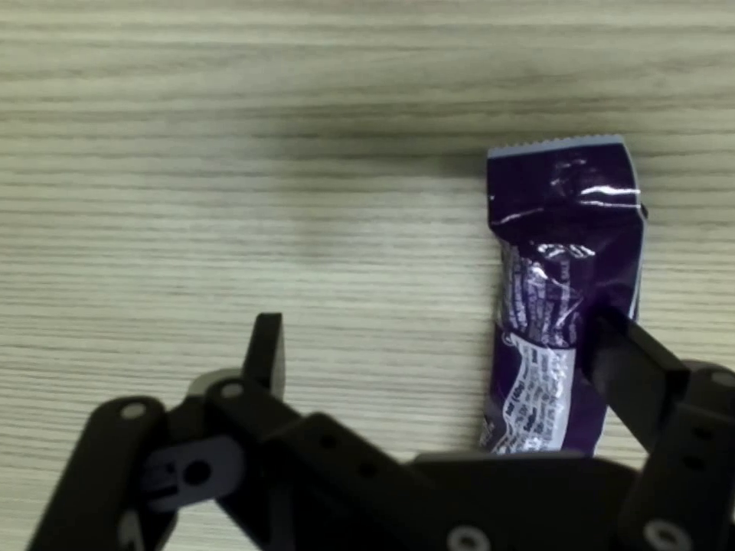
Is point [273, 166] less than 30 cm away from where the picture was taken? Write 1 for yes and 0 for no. 1
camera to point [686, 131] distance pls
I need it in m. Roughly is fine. 0.16 m
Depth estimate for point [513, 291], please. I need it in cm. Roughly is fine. 16 cm
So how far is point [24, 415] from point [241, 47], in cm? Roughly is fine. 18 cm
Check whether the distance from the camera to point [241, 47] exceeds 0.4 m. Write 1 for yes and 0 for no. 0
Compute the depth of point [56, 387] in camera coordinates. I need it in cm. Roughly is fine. 22 cm
